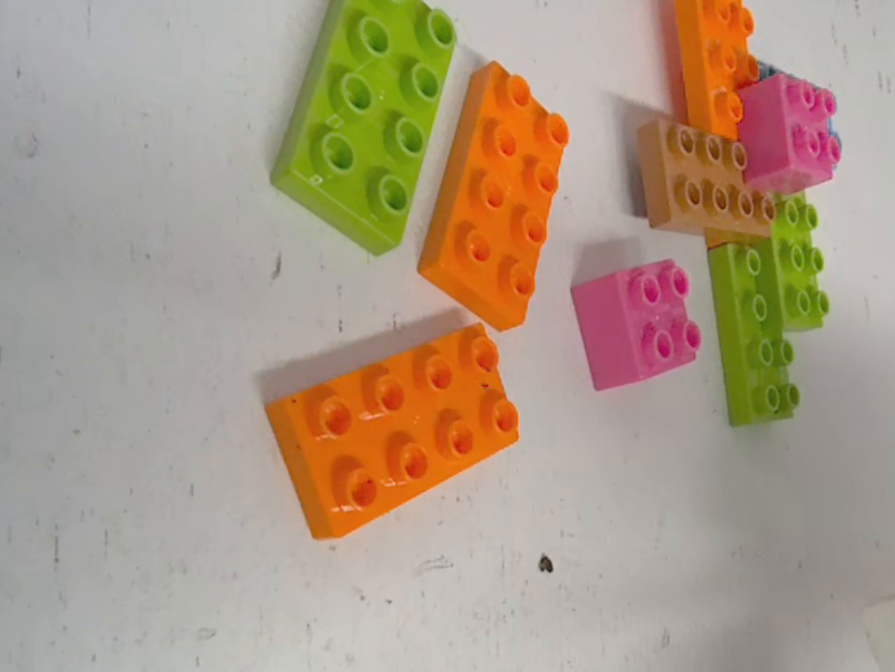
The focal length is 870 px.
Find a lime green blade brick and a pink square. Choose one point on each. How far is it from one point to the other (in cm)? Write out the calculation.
Lime green blade brick: pixel (349, 165), depth ≈ 20.5 cm
Pink square: pixel (634, 322), depth ≈ 26.7 cm
Gap in the image plane ≈ 8.0 cm
Depth gap = 26.7 - 20.5 = 6.2 cm
Distance = √(gap in the image plane² + depth gap²) = √(8.0² + 6.2²) = 10.1 cm
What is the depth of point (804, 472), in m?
0.37
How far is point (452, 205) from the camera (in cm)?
23.2
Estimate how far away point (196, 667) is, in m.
0.18
